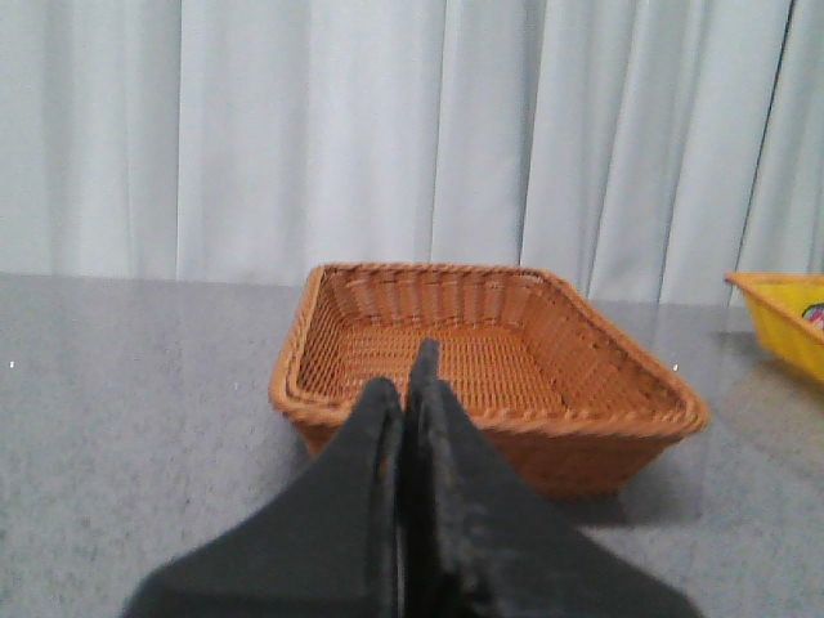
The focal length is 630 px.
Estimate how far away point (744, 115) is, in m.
0.78
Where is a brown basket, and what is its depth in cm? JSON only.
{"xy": [564, 393], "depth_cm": 48.2}
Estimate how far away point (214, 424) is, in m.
0.43
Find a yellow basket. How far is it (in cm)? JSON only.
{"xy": [788, 334], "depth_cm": 56.7}
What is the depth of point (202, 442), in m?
0.41
